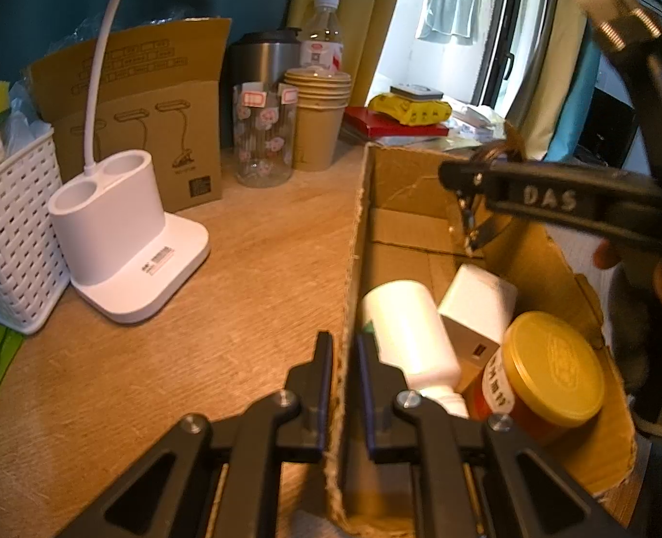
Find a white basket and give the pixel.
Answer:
[2, 241]

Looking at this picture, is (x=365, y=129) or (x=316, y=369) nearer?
(x=316, y=369)

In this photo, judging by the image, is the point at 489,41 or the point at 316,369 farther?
the point at 489,41

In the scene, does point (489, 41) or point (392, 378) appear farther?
point (489, 41)

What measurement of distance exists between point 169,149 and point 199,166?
0.035 metres

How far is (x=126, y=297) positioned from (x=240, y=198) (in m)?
0.156

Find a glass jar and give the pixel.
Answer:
(263, 135)

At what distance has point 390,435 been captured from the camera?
0.068 meters

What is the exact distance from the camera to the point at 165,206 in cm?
24.0

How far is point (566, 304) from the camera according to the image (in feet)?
0.413

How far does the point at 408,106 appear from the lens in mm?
394

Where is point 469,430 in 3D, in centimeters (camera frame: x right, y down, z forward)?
(3.8, 4.5, 6.7)

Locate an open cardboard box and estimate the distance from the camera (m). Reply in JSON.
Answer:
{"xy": [557, 270], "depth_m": 0.139}

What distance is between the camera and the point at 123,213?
0.164 meters

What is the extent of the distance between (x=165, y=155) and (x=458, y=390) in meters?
0.278

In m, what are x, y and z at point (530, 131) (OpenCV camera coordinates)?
(0.791, -0.552, 0.896)

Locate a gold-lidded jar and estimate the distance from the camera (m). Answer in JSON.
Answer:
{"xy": [552, 366], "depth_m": 0.085}

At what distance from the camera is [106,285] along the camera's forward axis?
0.160 metres

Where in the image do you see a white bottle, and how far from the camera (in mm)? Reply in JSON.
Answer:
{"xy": [407, 333], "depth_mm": 129}

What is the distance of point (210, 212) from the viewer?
0.256 m

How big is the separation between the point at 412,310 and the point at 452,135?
1.558 feet

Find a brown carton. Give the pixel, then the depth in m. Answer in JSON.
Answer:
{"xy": [152, 116], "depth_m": 0.183}

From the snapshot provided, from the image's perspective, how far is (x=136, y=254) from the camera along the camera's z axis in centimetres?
18.5
